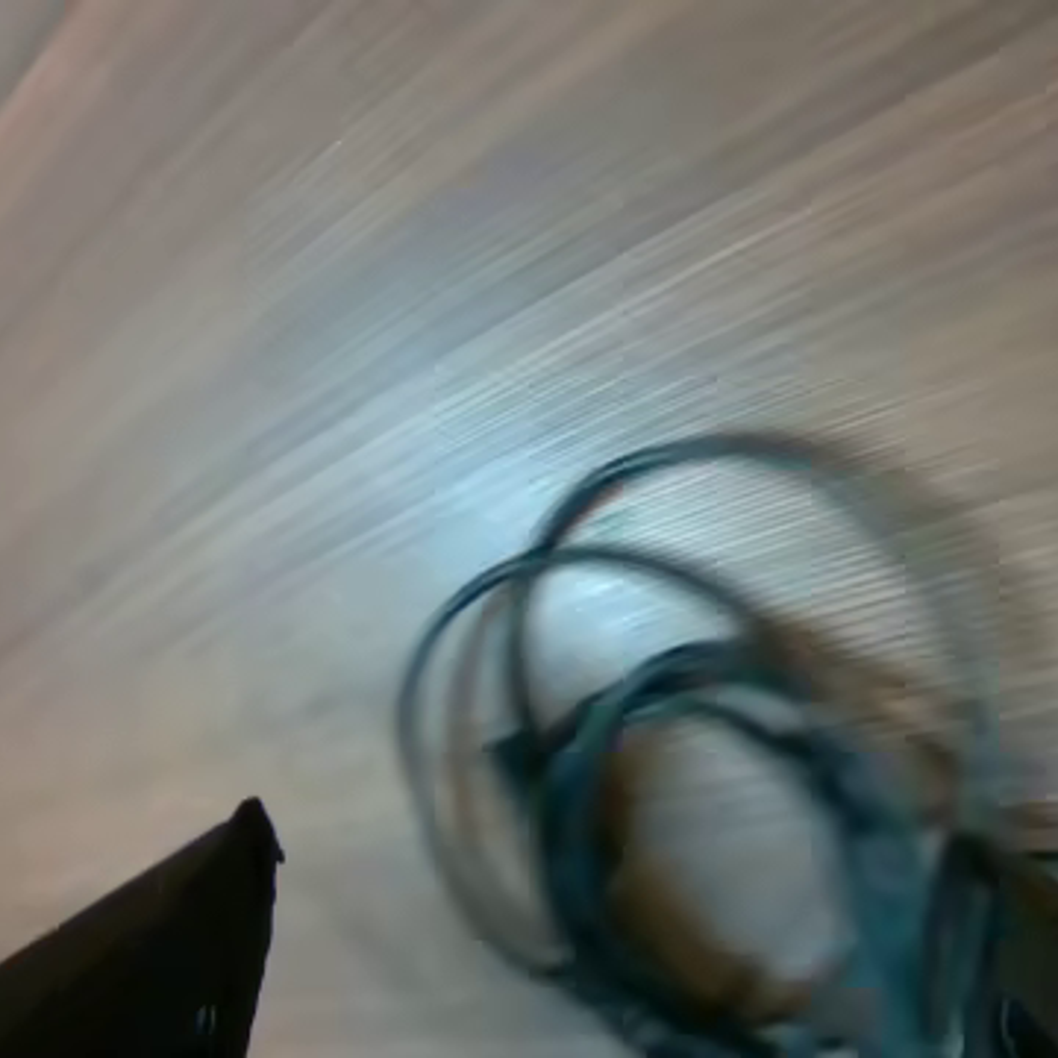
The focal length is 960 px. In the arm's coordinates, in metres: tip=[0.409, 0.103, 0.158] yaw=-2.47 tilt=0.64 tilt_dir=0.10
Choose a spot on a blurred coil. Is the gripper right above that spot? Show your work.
Blurred coil: at (712, 739)
Spot straight below the gripper: (972, 612)
Error right in the picture ≈ -0.071 m
Error up in the picture ≈ -0.044 m
Picture right, in the arm's axes = (cos(yaw), sin(yaw)) = (cos(-2.47), sin(-2.47)) = (-0.783, -0.622)
Picture up, in the arm's axes = (-sin(yaw), cos(yaw)) = (0.622, -0.783)
Move = error right × picture right + error up × picture up = -0.071 × (-0.783, -0.622) + (-0.044) × (0.622, -0.783) = (0.028, 0.079) m
New position = tip + move = (0.409, 0.103) + (0.028, 0.079) = (0.437, 0.182) m
Length of the move = √(0.028² + 0.079²) = 0.084 m
Lined up (within 0.02 m)? 0.084 ≥ 0.02, so no
